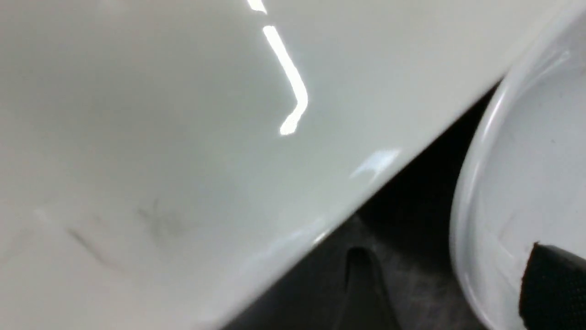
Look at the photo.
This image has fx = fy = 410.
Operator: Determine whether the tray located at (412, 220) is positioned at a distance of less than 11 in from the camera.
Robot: yes
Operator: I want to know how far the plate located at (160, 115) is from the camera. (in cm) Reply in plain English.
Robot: The estimated depth of the plate located at (160, 115) from the camera is 11 cm.
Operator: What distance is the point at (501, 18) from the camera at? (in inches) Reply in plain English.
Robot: The point at (501, 18) lies at roughly 5 in from the camera.
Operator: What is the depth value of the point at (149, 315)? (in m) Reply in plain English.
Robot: The point at (149, 315) sits 0.13 m from the camera.
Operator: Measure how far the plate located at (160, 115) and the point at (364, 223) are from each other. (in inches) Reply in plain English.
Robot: The distance separating the plate located at (160, 115) and the point at (364, 223) is roughly 3 in.
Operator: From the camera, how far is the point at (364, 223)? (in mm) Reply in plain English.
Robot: The distance from the camera to the point at (364, 223) is 155 mm.
